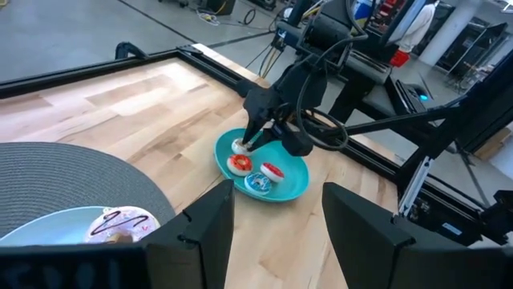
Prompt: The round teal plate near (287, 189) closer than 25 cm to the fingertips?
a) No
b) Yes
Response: a) No

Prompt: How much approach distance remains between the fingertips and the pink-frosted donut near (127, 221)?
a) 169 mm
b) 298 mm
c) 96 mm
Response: a) 169 mm

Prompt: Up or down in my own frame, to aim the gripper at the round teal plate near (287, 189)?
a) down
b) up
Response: a) down

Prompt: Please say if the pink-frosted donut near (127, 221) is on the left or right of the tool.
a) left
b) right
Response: a) left

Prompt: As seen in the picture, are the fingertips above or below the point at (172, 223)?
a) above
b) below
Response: a) above

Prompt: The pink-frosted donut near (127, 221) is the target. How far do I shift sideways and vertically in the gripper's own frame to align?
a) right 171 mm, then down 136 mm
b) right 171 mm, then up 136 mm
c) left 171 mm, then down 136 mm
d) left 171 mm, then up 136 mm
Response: c) left 171 mm, then down 136 mm

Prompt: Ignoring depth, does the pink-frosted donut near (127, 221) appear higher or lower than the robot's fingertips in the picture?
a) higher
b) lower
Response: b) lower

